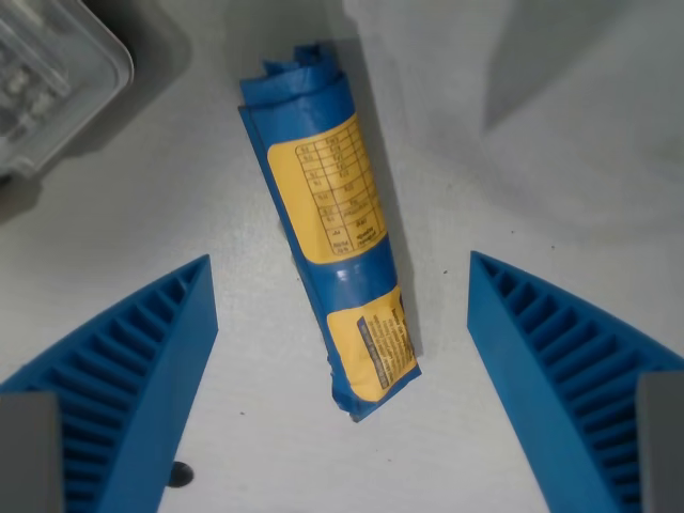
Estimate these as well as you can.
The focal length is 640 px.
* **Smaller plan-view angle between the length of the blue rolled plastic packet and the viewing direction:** 12°
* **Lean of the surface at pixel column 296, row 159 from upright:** 73°
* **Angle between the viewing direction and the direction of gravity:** 27°
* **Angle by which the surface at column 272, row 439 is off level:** 0°
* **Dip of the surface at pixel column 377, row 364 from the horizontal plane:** 9°
